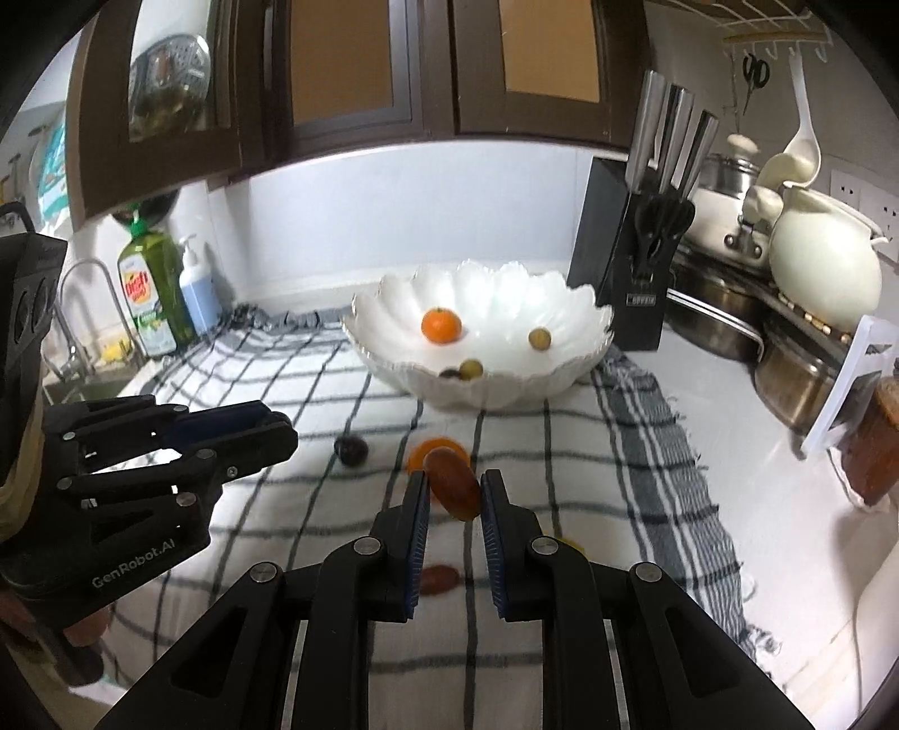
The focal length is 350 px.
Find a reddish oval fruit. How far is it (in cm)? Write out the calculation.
Location: (454, 485)
Edge pixels: (436, 498), (470, 468)
Size in pixels = sqrt((470 - 436)**2 + (498 - 468)**2) = 45 px
Physical size ~ 1.6 cm
Depth = focal length * physical size / size in pixels = 350 * 1.6 / 45 = 12.4 cm
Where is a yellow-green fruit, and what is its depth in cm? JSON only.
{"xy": [538, 338], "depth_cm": 37.8}
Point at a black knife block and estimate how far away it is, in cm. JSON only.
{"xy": [604, 254], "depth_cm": 35.5}
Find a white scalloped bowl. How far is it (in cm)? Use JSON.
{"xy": [498, 305], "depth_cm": 45.9}
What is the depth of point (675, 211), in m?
0.265
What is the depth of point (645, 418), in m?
0.296
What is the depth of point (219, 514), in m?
0.224
